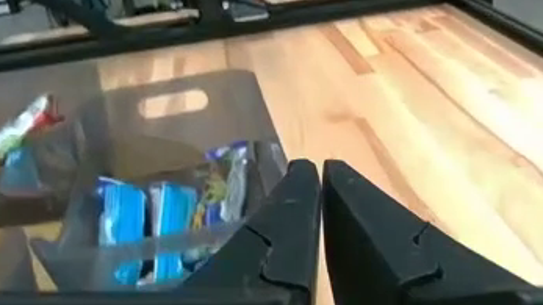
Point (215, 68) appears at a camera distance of 64.7 cm.
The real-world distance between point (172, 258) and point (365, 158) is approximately 20.0 cm.
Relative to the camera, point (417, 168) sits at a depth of 41.5 cm.
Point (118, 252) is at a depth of 24.7 cm.
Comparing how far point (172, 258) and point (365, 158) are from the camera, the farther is point (365, 158).
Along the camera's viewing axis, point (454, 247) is 7.0 cm out.
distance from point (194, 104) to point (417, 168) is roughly 19.0 cm
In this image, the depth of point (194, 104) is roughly 42.6 cm.
